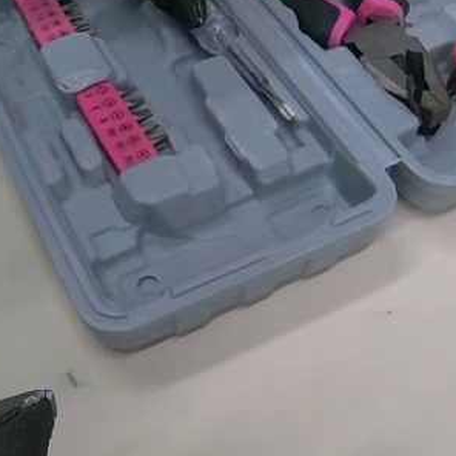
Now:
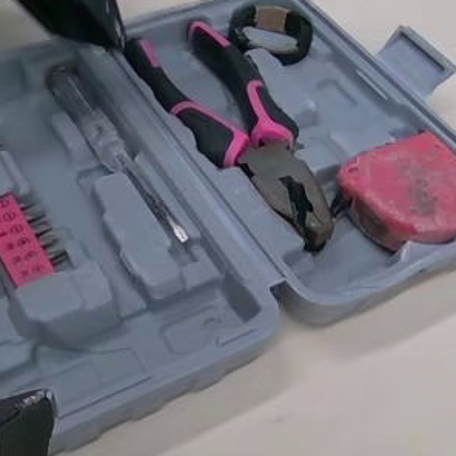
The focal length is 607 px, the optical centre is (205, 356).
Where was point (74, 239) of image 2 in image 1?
[174, 127]
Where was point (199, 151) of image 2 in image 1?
[302, 32]
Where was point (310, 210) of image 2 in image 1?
[425, 88]
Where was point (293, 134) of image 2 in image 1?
[403, 10]
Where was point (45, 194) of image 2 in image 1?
[142, 83]
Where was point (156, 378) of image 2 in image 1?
[269, 259]
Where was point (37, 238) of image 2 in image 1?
[139, 123]
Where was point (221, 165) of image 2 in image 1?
[326, 46]
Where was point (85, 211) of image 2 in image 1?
[185, 98]
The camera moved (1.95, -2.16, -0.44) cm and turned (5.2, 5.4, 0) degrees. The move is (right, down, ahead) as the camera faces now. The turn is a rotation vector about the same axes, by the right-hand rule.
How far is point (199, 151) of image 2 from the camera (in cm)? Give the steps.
In image 1: (302, 32)
Lens distortion: too large to triangulate
Depth by eye ~ 27.7 cm
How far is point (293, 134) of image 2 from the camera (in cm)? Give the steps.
In image 1: (403, 10)
Lens distortion: too large to triangulate
Depth by eye ~ 28.0 cm
